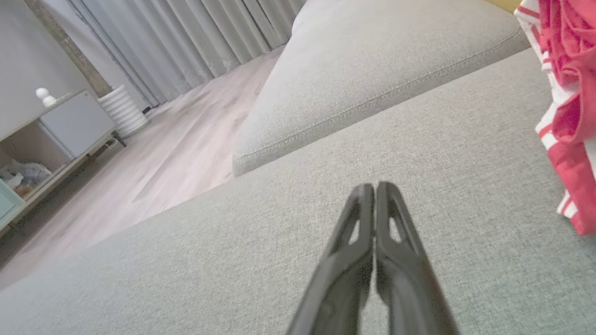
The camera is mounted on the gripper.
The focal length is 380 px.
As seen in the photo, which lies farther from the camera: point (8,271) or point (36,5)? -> Point (36,5).
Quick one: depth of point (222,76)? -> Approx. 3.78m.
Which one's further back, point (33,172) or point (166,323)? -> Point (33,172).
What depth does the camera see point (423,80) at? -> Approx. 0.54m.
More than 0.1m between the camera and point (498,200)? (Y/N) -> Y.
